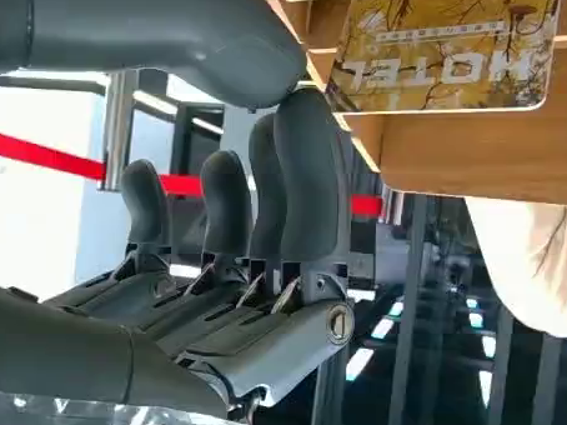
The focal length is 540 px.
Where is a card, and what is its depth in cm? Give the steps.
Position in the image: (447, 39)
Edge pixels: (339, 43), (552, 37)
Apparent span = √((552 − 339)² + (43 − 37)²) = 213 px
Real span ≈ 5.3 cm
Depth = focal length × real span ÷ apparent span = 540 × 5.3 ÷ 213 = 13.4 cm
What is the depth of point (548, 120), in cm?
20.9
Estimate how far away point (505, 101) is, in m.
0.118
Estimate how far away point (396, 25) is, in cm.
14.1
